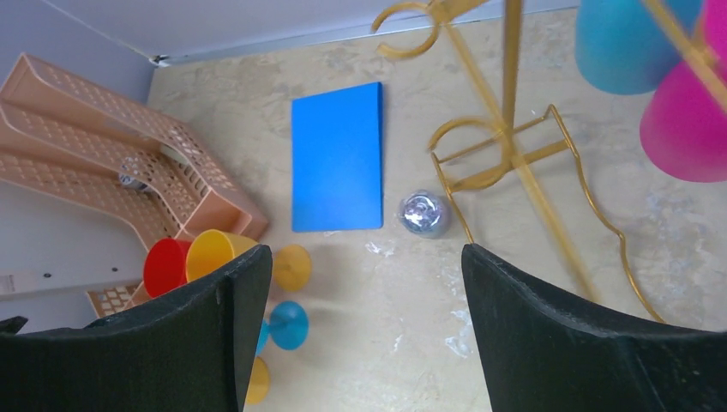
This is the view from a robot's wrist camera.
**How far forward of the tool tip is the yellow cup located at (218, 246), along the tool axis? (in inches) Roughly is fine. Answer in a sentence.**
The fingertips would draw level with the yellow cup located at (218, 246) after a forward move of 7 in.

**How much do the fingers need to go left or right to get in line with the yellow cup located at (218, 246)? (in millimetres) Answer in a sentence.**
The horizontal offset in the image from the tool tip to the yellow cup located at (218, 246) is 199 mm to the left.

